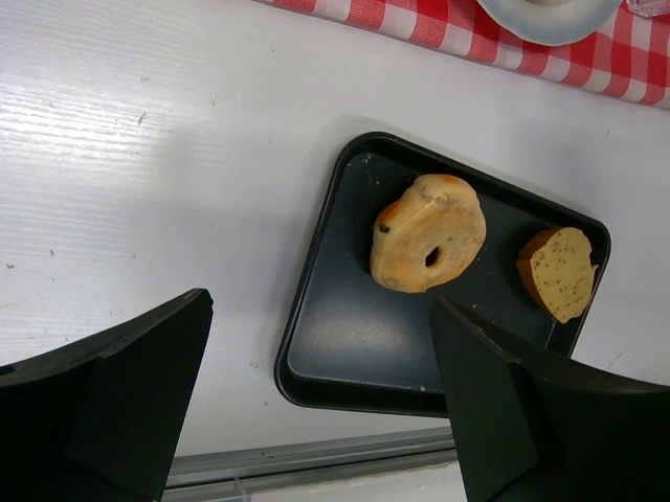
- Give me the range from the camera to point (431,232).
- 33.3 cm
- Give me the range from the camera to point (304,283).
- 33.8 cm
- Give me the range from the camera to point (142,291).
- 30.7 cm
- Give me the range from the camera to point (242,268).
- 33.0 cm
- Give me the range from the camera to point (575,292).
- 44.5 cm
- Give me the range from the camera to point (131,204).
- 29.0 cm
